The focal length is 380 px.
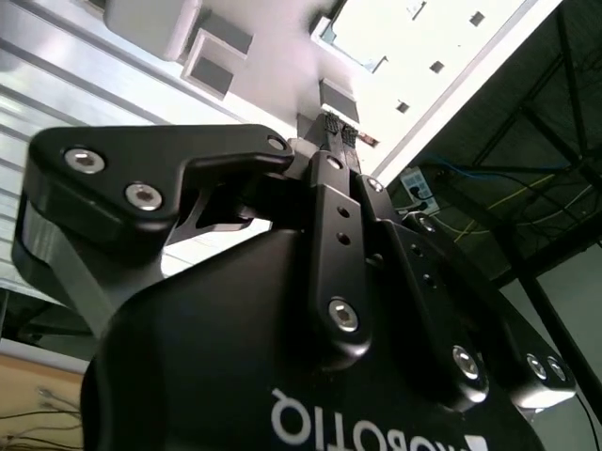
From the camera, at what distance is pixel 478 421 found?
3.05 inches

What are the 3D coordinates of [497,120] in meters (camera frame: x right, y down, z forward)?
(0.624, -0.327, 1.165)

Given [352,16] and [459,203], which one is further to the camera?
[459,203]

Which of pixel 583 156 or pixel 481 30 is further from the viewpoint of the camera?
pixel 583 156

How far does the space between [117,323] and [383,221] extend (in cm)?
7.8

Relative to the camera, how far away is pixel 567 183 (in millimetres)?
1348

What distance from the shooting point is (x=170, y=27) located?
138mm

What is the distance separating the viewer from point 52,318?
1.937m

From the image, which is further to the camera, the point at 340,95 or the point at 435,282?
the point at 340,95

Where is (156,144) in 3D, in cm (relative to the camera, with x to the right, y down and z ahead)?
(-3.4, -1.9, 8.9)

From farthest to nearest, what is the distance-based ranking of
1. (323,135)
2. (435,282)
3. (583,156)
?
1. (583,156)
2. (323,135)
3. (435,282)

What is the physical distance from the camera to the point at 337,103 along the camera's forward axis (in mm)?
278

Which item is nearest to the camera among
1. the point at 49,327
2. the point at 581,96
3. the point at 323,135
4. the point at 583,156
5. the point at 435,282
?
the point at 435,282

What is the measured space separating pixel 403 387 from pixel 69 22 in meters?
0.318

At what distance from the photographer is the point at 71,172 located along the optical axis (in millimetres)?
70

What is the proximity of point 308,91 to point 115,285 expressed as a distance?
262 mm

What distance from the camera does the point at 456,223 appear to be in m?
1.456

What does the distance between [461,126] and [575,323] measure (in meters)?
0.690

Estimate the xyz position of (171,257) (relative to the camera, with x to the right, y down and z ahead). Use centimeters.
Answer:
(-15.3, 4.0, 44.8)

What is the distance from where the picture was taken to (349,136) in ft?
0.581

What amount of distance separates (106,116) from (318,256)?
0.981ft

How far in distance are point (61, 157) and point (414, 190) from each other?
53.07 inches

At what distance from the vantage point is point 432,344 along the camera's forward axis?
0.077 metres
